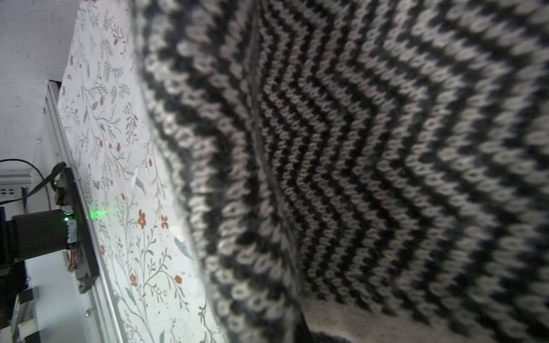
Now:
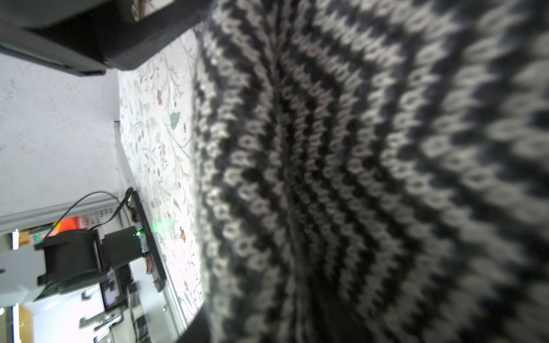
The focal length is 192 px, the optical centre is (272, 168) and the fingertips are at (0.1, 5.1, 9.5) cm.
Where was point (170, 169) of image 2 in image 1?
[139, 144]
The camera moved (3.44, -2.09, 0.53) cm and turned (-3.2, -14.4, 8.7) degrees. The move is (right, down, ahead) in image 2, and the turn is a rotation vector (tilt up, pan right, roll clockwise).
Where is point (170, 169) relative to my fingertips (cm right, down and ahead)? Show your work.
In image 1: (139, 144)
Lens distortion: small
Without the rotation = (139, 144) rotated by (3.2, 14.4, -8.7) degrees = (198, 151)
Shift in x = 198 − 170 = 28 px
Pixels from centre = 198 − 272 = -74 px
Depth = (focal length × move right − pixels from centre × move ahead) ÷ shift = (192 × 3.44 − (-74) × 0.53) ÷ 28 = (660.48 − (-39.22)) ÷ 28 = 699.7 ÷ 28 = 25.0 cm
Right of the camera = (x − centre x) × depth ÷ focal length = (170 − 272) × 25.0 ÷ 192 = -13.3 cm
Down from the camera = (y − centre y) × depth ÷ focal length = (169 − 168) × 25.0 ÷ 192 = 0.1 cm
Offset = (right, down, depth) − fingertips = (-13.3, 0.1, 25.0) − (0.1, 5.1, 9.5) = (-13.4, -5.0, 15.5) cm
Between the fingers? no
